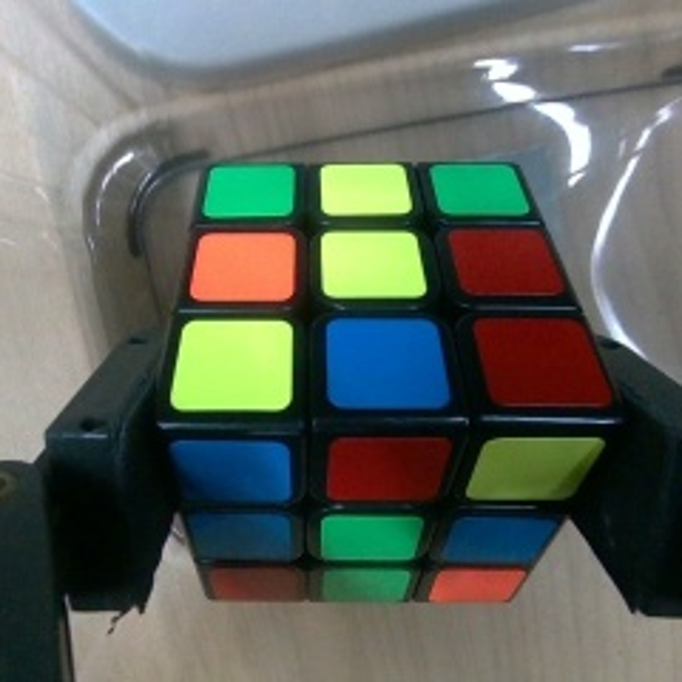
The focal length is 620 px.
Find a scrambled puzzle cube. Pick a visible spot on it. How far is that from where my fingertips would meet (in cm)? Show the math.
Where the fingertips would meet: at (352, 376), depth ≈ 11.2 cm
Scrambled puzzle cube: at (385, 382), depth ≈ 7.7 cm
Ahead = object depth - fingertip depth = 7.7 - 11.2 = -3.5 cm
Right of the fingertips ≈ 0.1 cm
Down from the fingertips ≈ -0.1 cm
Straight-line distance = √(ahead² + right² + down²) = √((-3.5)² + 0.1² + (-0.1)²) = 3.5 cm
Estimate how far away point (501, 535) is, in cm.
8.9
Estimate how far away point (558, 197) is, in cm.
16.8
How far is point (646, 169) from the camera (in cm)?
16.8
